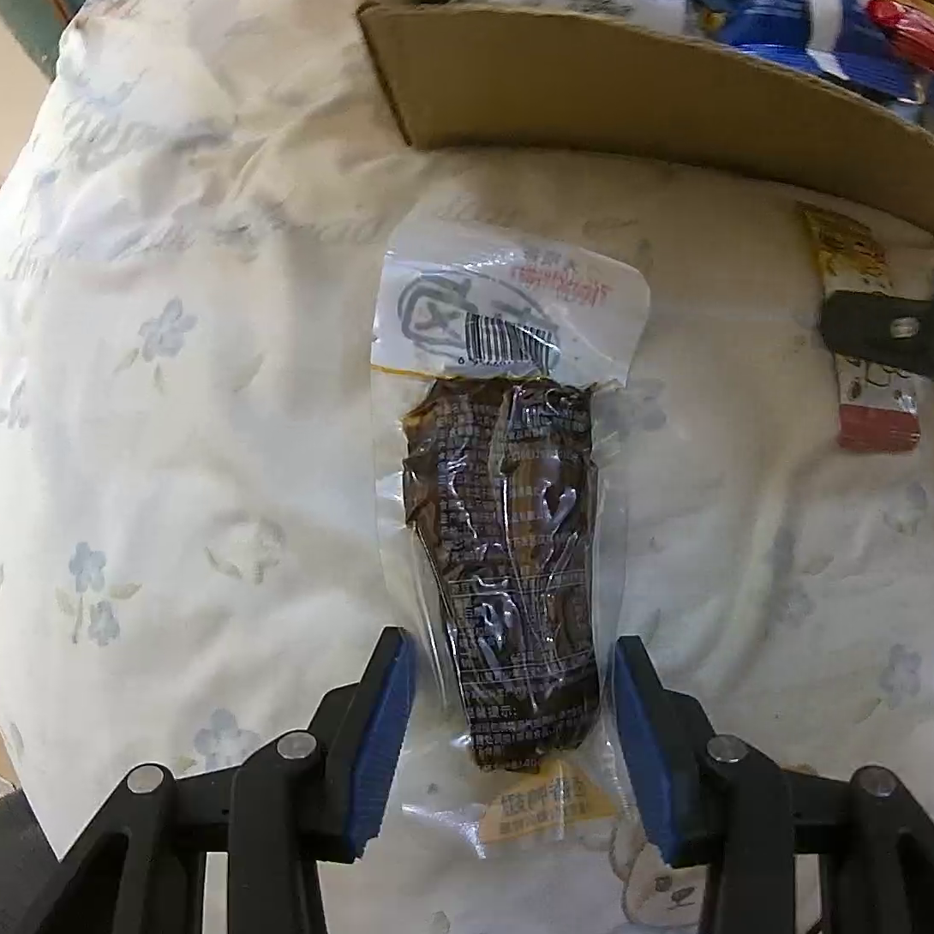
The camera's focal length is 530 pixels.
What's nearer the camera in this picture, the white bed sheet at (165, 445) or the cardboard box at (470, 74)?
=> The cardboard box.
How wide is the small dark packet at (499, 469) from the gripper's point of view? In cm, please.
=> Around 3.4 cm.
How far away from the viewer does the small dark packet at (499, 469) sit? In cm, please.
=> Around 11.5 cm.
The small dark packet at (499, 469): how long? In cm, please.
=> Around 8.7 cm.
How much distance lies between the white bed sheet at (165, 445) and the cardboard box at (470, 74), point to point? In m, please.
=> Around 0.127 m.
